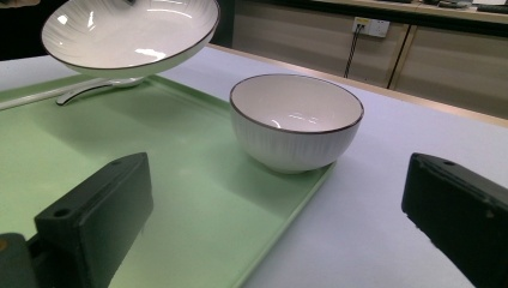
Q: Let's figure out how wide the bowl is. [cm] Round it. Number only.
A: 10
